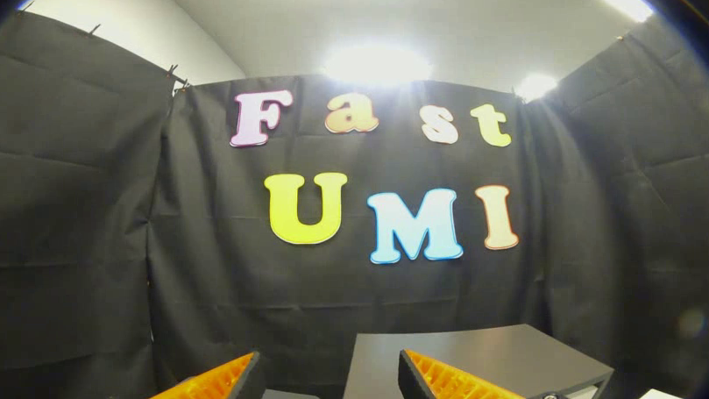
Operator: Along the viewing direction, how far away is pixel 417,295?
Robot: 99.3 cm.
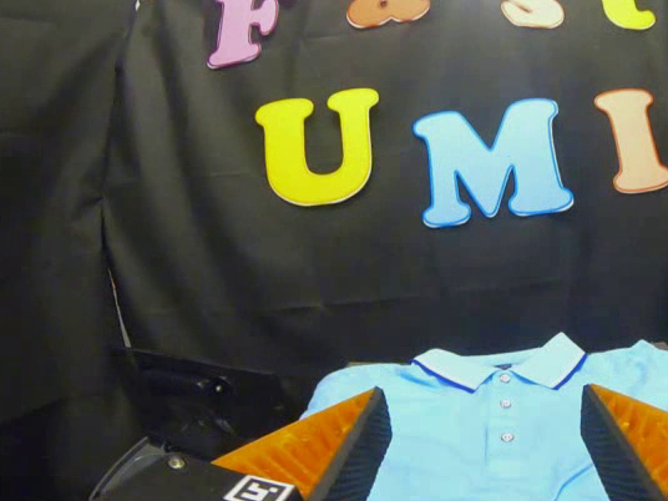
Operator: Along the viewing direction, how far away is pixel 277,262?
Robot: 101.6 cm.
